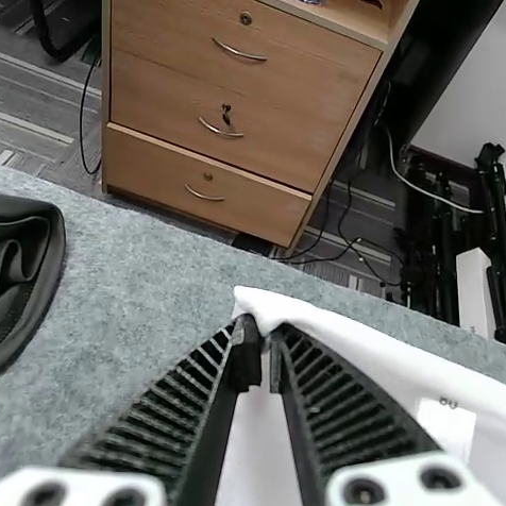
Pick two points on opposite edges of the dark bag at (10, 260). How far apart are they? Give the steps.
Physical size ≈ 9.1 cm
Endpoints: (10, 196), (10, 366)
Apparent size = 366 - 196 = 170 px
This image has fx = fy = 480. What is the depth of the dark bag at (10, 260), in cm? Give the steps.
Distance from the camera = focal length × physical size / apparent size = 480 × 9.1 / 170 = 25.7 cm
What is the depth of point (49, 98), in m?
1.315
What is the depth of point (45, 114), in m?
1.276
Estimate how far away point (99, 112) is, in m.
1.338
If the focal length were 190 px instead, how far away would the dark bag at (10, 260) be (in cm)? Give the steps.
Distance from the camera = focal length × physical size / apparent size = 190 × 9.1 / 170 = 10.2 cm
